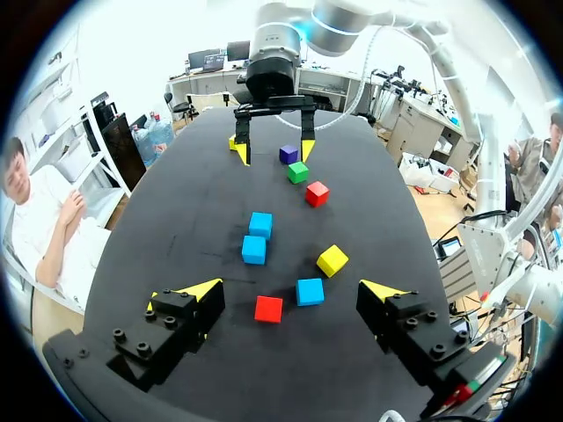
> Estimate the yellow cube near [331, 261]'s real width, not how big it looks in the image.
Roughly 4.0 cm.
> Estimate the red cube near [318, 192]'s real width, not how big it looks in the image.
Roughly 4.5 cm.
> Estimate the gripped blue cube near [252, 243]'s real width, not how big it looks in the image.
Roughly 3.2 cm.
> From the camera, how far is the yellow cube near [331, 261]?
Roughly 24.3 cm.
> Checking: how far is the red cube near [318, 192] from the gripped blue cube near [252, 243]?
Roughly 14.6 cm.
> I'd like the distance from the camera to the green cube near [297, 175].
Roughly 35.8 cm.
